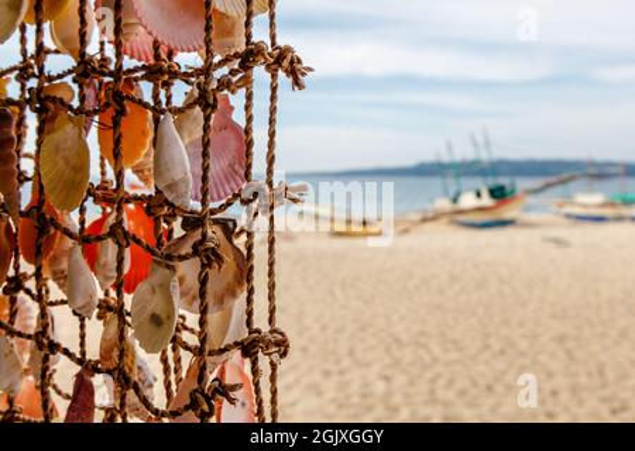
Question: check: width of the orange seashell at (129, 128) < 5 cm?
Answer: yes

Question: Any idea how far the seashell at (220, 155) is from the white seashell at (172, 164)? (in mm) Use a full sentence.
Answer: The 3D distance between the seashell at (220, 155) and the white seashell at (172, 164) comes to 60 mm.

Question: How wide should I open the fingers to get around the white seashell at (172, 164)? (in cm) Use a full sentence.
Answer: Width-wise, the white seashell at (172, 164) comes in at 1.6 cm.

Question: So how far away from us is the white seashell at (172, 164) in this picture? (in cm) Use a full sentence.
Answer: The z-distance from the camera to the white seashell at (172, 164) is 55.2 cm.

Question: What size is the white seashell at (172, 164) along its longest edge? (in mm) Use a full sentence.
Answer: The true length of the white seashell at (172, 164), not its pixel size, is 42 mm.

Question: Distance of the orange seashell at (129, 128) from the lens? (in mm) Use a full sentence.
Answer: Looking through the camera, the orange seashell at (129, 128) is about 624 mm away.

